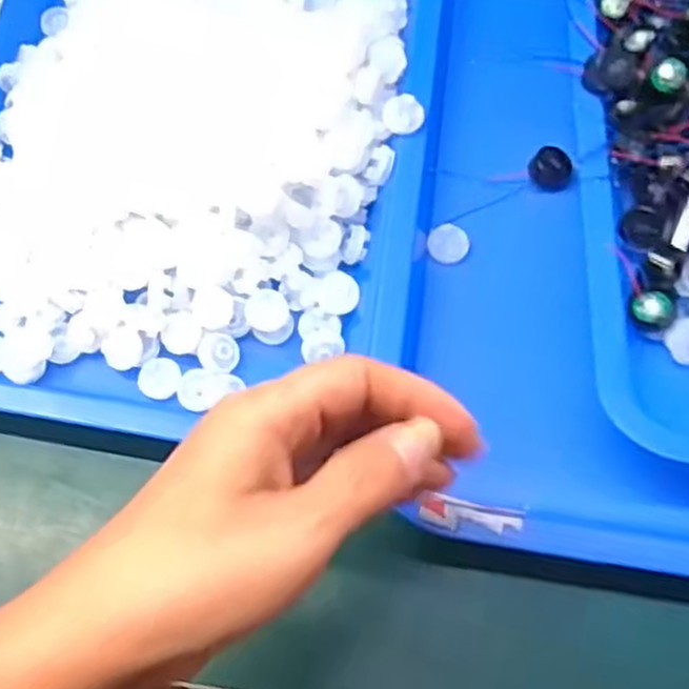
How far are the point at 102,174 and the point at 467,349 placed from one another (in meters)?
0.21

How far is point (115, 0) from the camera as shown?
1.608 ft

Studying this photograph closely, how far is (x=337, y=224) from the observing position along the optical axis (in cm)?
42.0

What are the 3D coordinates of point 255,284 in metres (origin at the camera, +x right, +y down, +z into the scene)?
(-0.045, -0.030, 0.405)

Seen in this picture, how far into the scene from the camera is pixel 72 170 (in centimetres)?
41.6

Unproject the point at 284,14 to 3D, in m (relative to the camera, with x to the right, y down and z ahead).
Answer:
(-0.035, -0.189, 0.467)

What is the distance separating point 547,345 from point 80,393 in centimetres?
23.7

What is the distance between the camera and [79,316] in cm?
39.9

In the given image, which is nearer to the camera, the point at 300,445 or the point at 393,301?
the point at 300,445

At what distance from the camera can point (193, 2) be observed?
0.48 meters

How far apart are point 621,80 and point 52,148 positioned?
0.29m

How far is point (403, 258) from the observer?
405mm

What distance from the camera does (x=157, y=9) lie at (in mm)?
481

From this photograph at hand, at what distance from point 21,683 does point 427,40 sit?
0.39 meters

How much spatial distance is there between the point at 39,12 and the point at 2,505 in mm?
305

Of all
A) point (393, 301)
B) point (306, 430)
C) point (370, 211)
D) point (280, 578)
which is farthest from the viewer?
point (370, 211)

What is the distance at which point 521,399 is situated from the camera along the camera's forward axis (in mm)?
416

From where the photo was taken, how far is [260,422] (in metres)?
0.24

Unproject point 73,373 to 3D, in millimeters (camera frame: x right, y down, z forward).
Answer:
(-137, 15, 401)

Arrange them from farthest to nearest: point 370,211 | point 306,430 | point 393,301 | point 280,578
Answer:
point 370,211, point 393,301, point 306,430, point 280,578

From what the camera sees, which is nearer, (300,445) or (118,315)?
(300,445)

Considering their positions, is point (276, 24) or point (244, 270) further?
point (276, 24)

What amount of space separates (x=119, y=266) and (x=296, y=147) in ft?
0.36
